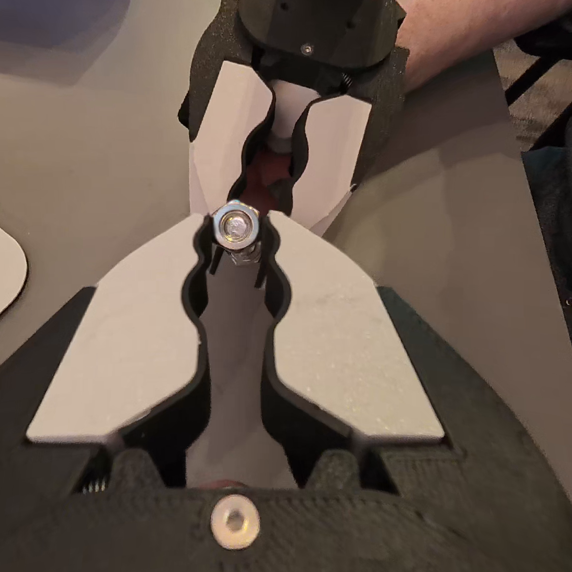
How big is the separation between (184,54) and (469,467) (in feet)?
1.103

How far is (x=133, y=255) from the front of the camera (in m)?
0.098

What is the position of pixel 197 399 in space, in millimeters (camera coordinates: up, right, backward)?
(-20, -17, -71)

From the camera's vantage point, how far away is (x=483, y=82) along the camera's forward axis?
36.7 cm

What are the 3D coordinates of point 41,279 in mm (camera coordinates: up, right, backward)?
(5, -152, -221)

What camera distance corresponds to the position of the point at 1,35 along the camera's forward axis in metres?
0.259

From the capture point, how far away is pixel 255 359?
0.243 metres

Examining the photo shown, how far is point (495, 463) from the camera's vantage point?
6.6 cm

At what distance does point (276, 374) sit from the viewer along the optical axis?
74 mm

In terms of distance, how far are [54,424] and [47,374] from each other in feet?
0.036

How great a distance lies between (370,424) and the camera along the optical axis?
69mm

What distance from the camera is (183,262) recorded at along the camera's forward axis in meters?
0.098

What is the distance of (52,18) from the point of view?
27.4cm

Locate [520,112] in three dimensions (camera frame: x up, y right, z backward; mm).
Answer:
(633, 817, -1471)

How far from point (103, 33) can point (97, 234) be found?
179mm
